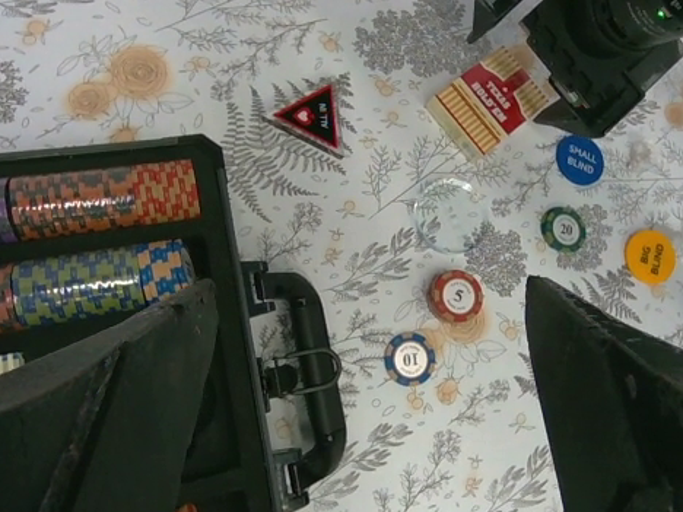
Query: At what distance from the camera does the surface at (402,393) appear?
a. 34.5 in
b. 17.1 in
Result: b
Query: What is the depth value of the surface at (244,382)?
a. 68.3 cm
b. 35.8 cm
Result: b
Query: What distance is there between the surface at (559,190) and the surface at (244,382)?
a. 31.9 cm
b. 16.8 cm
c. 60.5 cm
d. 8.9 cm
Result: a
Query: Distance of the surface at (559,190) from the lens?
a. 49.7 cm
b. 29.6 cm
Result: a
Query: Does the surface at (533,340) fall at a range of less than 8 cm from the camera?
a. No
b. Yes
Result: a
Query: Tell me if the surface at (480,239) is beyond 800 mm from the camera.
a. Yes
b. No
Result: b
